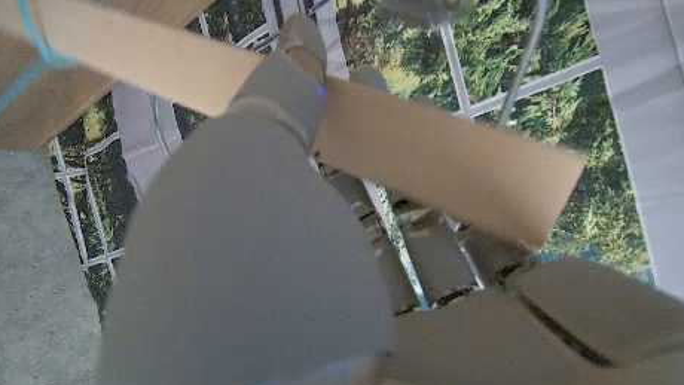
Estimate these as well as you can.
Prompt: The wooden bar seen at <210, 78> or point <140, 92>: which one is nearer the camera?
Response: the wooden bar seen at <210, 78>

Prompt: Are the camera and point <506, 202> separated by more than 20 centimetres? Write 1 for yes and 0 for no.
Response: 0

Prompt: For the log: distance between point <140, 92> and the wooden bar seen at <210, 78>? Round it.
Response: ~57 centimetres

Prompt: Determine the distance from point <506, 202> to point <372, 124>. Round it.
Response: ~6 centimetres

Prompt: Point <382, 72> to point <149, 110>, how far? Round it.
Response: ~45 centimetres

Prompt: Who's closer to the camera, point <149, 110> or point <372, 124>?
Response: point <372, 124>

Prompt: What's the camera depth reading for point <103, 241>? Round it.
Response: ~69 centimetres

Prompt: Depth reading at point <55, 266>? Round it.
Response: ~76 centimetres

